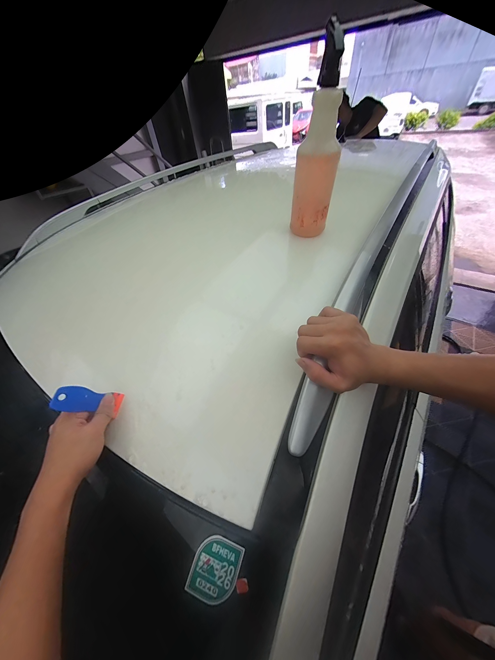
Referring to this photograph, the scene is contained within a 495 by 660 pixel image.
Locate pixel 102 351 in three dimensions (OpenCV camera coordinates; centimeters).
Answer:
(-69.0, 10.2, 104.8)

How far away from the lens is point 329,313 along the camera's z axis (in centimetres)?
32.6

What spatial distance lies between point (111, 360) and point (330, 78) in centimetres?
119.7

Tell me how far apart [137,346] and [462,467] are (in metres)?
2.25

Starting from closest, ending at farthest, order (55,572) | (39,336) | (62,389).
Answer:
(55,572), (62,389), (39,336)

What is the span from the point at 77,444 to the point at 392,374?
422 mm

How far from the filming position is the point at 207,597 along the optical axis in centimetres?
26.4

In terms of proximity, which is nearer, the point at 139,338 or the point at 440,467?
the point at 139,338

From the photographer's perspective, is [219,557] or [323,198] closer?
[219,557]

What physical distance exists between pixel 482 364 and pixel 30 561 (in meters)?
0.53

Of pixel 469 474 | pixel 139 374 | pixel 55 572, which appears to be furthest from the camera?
pixel 469 474

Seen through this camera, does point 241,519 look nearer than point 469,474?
Yes

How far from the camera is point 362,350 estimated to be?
29.3 cm

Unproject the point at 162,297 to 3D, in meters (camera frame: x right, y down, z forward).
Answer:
(-0.449, -0.170, 1.163)

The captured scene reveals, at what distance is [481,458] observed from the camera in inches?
58.64

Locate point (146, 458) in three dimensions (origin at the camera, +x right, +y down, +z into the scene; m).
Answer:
(-0.151, 0.191, 0.329)

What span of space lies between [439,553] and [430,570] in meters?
0.10

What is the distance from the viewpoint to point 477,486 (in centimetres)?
145.4

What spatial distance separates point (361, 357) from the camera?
0.950 feet

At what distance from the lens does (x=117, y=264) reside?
41.44 inches

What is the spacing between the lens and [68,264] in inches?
35.96

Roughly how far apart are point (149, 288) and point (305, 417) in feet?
3.48

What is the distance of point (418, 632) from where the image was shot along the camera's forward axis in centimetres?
80.7
